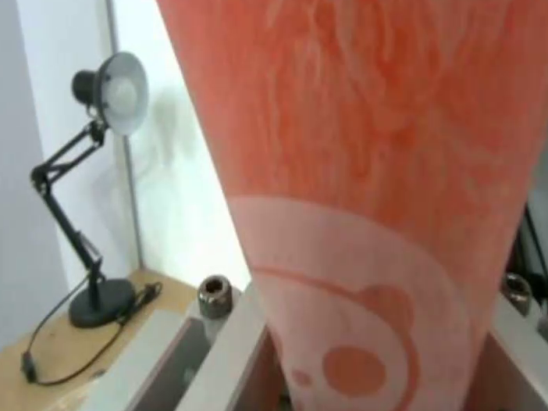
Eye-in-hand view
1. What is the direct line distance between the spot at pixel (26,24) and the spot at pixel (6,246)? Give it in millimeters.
approximately 497 mm
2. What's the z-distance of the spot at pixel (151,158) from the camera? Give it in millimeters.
approximately 987 mm
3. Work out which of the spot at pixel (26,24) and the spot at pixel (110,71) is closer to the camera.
the spot at pixel (110,71)
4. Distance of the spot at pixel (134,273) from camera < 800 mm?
no
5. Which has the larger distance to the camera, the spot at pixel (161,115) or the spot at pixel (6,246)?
the spot at pixel (6,246)
